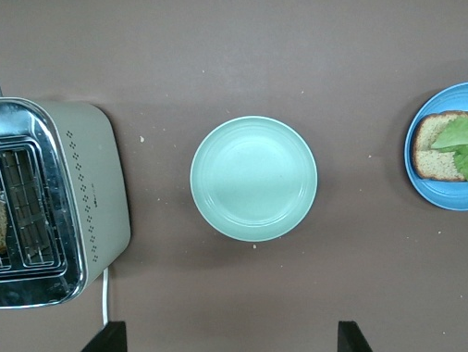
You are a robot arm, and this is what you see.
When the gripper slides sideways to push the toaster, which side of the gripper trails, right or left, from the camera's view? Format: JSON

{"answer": "right"}

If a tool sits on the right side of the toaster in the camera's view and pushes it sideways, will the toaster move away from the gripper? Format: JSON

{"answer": "yes"}

